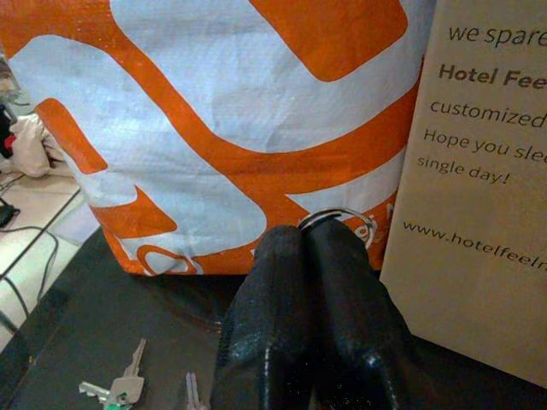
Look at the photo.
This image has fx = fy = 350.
1. depth of pixel (127, 220)
Use metres. Answer in JSON.
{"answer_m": 0.277}
2. Taking depth into account, what's the distance between pixel (387, 195) and pixel (307, 49) in metres? Answer in JSON.
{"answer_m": 0.110}
3. Now determine: pixel (307, 49) or pixel (109, 190), which is farther from the camera? Answer in JSON.
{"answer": "pixel (109, 190)"}
4. checking depth order, pixel (387, 195) or pixel (349, 366) nearer the camera? Answer in JSON.
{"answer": "pixel (349, 366)"}
5. What's the z-distance of pixel (58, 277) from the camera in metres? Answer in JSON.
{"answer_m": 0.358}
6. Where along the depth axis is pixel (74, 64), counting from the camera in metres? Answer in JSON.
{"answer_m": 0.202}
